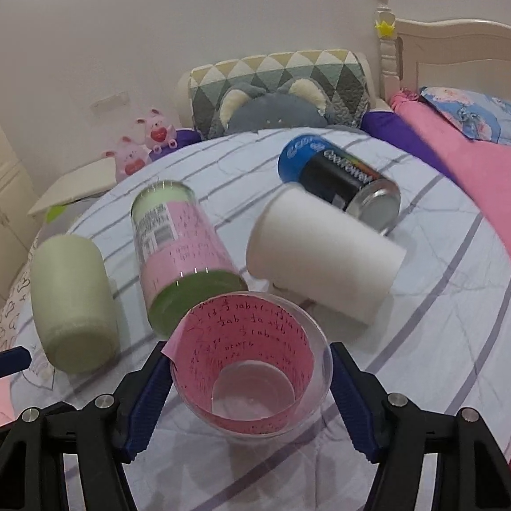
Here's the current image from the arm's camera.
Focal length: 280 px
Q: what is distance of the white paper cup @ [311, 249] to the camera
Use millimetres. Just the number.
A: 151
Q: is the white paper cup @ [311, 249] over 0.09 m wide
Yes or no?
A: No.
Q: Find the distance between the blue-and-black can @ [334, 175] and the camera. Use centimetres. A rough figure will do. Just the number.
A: 19
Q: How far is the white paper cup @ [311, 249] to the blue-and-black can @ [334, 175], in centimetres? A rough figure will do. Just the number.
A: 8
